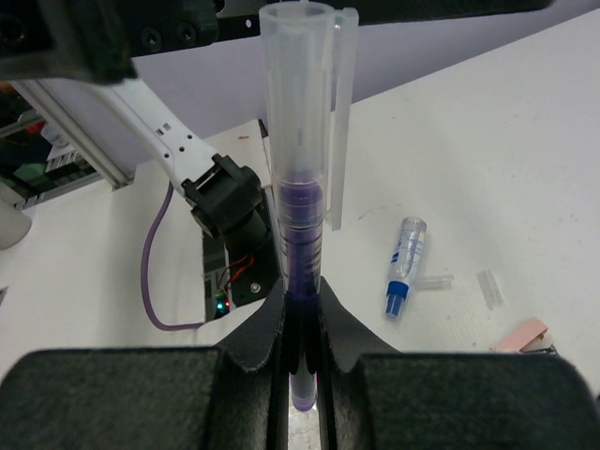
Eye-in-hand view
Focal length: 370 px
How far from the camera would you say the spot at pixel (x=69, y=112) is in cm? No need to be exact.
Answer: 62 cm
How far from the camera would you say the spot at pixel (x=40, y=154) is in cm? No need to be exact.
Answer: 133 cm
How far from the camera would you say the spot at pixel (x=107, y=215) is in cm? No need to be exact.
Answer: 69 cm
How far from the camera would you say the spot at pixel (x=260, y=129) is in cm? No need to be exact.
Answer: 71 cm
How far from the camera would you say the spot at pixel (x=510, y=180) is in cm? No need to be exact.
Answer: 49 cm
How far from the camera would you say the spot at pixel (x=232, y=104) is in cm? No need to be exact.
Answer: 69 cm
